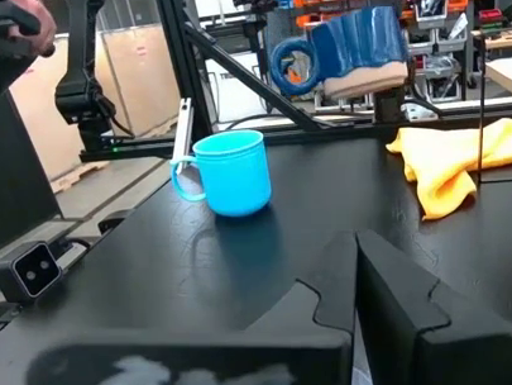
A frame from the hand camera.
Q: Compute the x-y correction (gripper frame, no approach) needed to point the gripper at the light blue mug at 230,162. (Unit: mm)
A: 108 mm to the left / 100 mm down
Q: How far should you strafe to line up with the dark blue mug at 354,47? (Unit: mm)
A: 36 mm to the right
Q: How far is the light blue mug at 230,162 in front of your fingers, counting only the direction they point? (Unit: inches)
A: about 14.1 in
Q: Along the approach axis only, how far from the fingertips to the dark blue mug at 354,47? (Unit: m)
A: about 0.393 m
